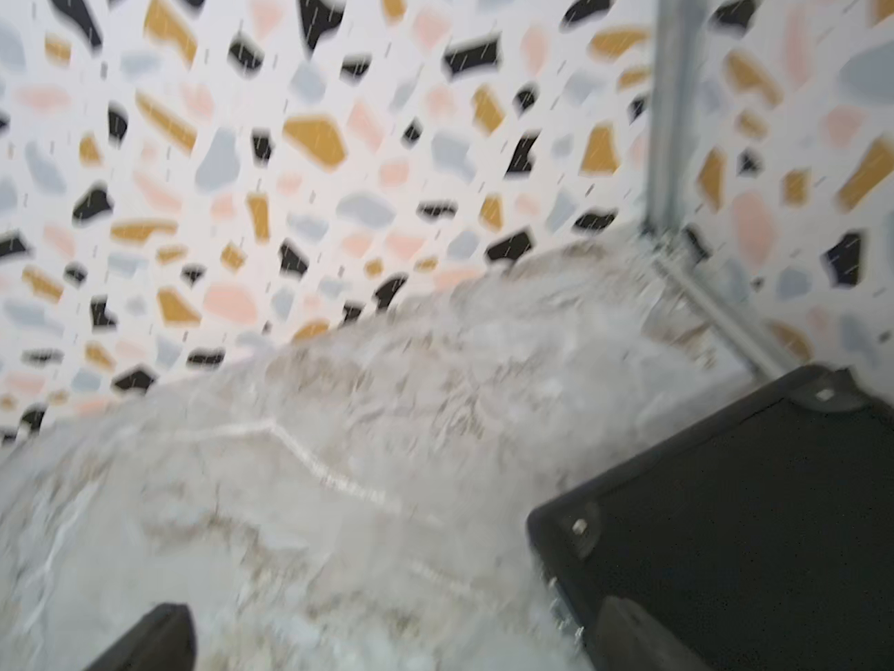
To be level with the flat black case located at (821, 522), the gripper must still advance one hundred five millimetres.
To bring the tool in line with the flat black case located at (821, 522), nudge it right.
